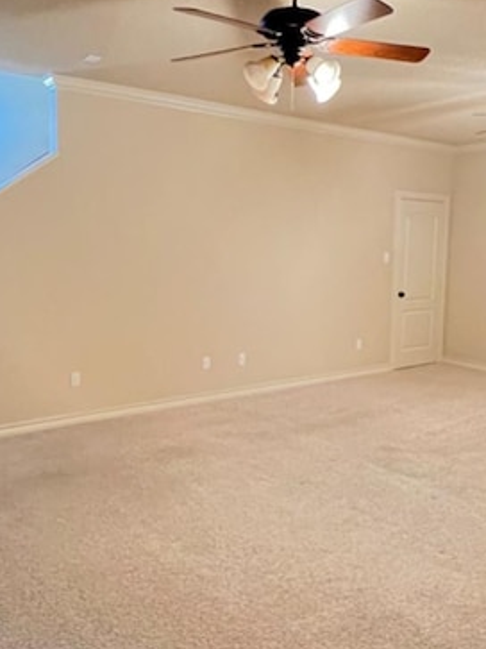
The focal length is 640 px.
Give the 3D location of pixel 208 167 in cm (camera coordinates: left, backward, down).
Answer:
(31, -584, -144)

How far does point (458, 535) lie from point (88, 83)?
164 inches

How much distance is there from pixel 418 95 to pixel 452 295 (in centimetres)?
335

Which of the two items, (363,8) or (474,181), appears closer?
(363,8)

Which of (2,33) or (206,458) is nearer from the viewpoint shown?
(2,33)

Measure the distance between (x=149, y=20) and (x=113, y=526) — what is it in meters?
2.76

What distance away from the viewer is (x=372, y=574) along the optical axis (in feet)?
9.91

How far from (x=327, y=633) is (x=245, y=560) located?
659mm

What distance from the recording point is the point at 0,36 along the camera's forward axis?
3.95 metres

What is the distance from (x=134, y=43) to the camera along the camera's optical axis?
3.98 metres

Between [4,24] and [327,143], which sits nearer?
[4,24]

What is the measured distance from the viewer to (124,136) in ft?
17.5

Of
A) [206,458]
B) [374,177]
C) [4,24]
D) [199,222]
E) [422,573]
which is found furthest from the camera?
[374,177]

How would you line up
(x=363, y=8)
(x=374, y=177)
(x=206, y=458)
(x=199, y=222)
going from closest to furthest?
(x=363, y=8) → (x=206, y=458) → (x=199, y=222) → (x=374, y=177)

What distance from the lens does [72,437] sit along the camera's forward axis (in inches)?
199

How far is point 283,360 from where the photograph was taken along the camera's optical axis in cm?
662

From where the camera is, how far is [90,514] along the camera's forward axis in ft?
12.1

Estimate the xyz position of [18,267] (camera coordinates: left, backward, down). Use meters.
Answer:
(1.70, -4.98, -0.45)

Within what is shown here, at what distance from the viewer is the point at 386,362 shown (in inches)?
296

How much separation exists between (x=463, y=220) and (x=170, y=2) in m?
5.44

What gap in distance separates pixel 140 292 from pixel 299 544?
293cm

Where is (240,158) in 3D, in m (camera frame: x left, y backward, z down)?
(0.01, -6.03, -1.58)

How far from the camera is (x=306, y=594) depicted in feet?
9.37
